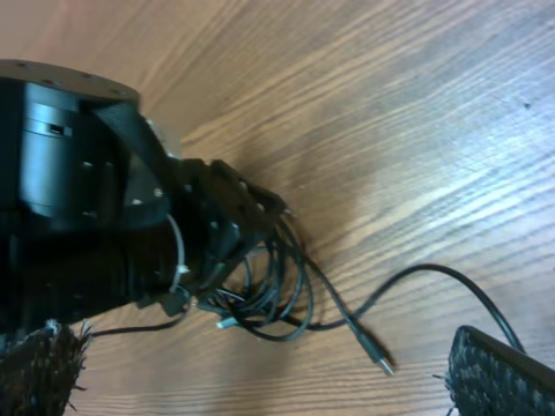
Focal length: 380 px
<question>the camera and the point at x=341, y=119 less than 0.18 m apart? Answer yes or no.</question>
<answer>no</answer>
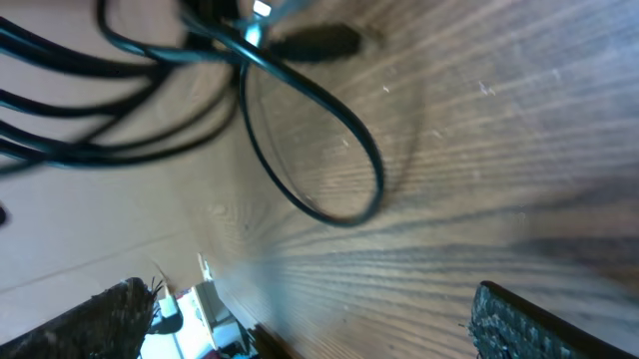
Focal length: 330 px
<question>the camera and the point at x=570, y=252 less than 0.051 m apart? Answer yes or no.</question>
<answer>no</answer>
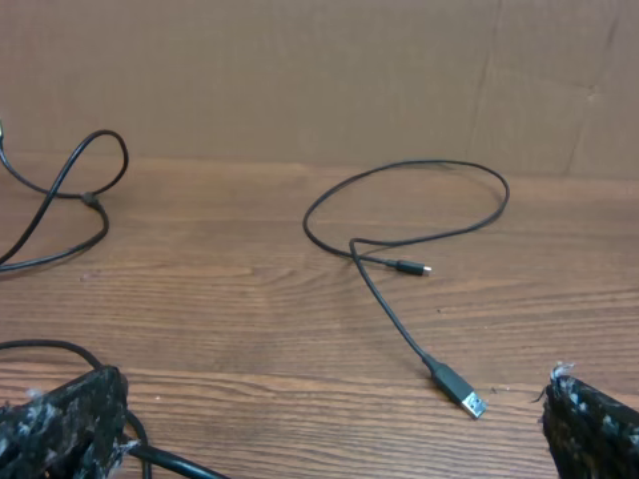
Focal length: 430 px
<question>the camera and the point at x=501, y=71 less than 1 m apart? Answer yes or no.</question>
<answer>yes</answer>
